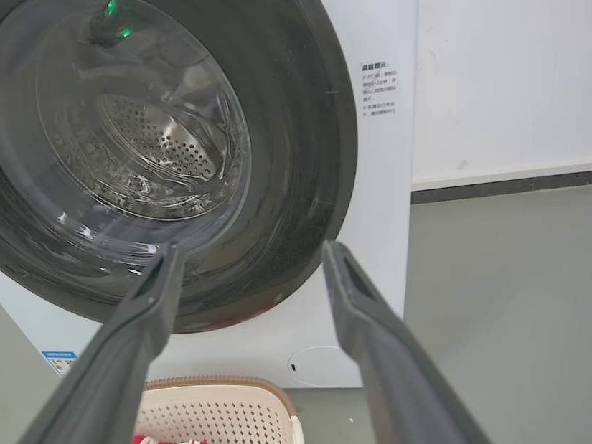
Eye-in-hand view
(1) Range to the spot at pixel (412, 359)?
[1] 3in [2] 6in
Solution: [1]
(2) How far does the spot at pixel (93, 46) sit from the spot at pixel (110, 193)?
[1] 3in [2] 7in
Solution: [2]
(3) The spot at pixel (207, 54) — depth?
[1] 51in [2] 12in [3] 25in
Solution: [2]
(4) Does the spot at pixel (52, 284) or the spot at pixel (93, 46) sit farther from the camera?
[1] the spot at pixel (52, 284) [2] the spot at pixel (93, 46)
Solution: [1]
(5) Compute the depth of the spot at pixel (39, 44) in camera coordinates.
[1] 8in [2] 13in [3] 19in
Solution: [2]
